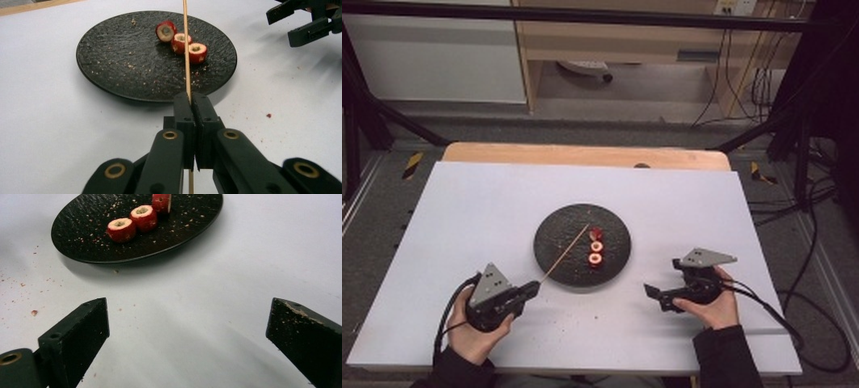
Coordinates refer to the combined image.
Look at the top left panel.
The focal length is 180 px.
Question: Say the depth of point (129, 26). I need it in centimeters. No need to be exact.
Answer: 28

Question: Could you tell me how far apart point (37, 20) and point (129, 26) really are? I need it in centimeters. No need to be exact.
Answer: 17

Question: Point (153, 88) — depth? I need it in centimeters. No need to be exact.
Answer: 19

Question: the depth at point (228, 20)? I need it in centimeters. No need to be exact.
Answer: 36

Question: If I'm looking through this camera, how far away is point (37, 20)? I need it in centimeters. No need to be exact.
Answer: 30

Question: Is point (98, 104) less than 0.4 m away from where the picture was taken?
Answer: Yes

